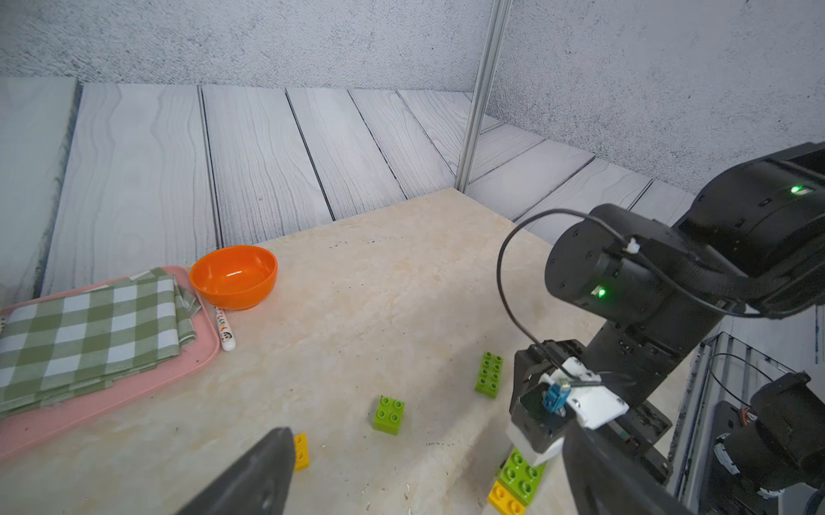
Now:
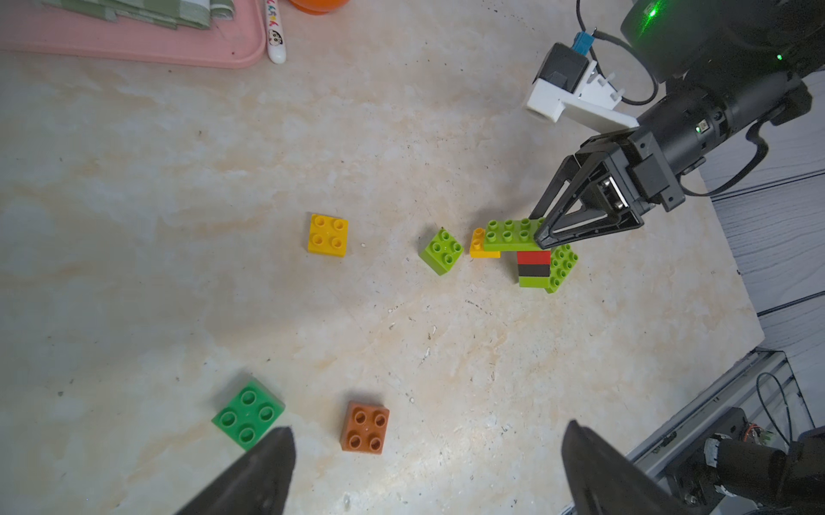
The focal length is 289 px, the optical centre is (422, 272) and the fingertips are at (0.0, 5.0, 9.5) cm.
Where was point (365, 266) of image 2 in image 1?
[330, 463]
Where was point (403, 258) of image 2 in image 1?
[360, 438]
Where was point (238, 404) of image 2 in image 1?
out of view
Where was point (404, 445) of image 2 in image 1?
out of view
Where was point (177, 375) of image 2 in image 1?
out of view
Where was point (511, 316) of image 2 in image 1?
[471, 436]
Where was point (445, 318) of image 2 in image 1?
[414, 470]
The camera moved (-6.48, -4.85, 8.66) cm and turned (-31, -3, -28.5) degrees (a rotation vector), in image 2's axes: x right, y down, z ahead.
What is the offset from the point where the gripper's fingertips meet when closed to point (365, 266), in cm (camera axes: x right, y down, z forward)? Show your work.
Match in image 1: (330, 463)
Lens distortion: small, but non-square pixels can throw off triangulation
Estimated depth ≈ 27.1 cm
Right of the camera = (x - centre x) * depth / focal length = (365 - 422) * 27.1 / 289 = -5.3 cm
Down from the camera = (y - centre y) * depth / focal length = (266 - 272) * 27.1 / 289 = -0.6 cm
Offset = (right, down, depth) - fingertips = (-5.3, -0.6, 27.1) - (0.0, 5.0, 9.5) = (-5.3, -5.6, 17.6) cm
If I closed now, would that point be between the fingertips? no
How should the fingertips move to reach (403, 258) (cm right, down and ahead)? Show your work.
Match in image 1: (360, 438)
Lens distortion: small, but non-square pixels can throw off triangulation
Estimated depth ≈ 28.7 cm
Right of the camera = (x - centre x) * depth / focal length = (403 - 422) * 28.7 / 289 = -1.9 cm
Down from the camera = (y - centre y) * depth / focal length = (258 - 272) * 28.7 / 289 = -1.4 cm
Offset = (right, down, depth) - fingertips = (-1.9, -1.4, 28.7) - (0.0, 5.0, 9.5) = (-1.9, -6.4, 19.2) cm
If I closed now, would that point be between the fingertips? no
